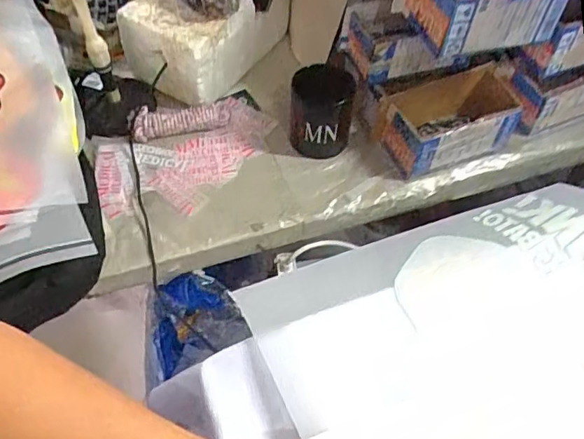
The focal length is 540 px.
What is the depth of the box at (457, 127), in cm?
71.5
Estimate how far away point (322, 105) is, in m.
0.672
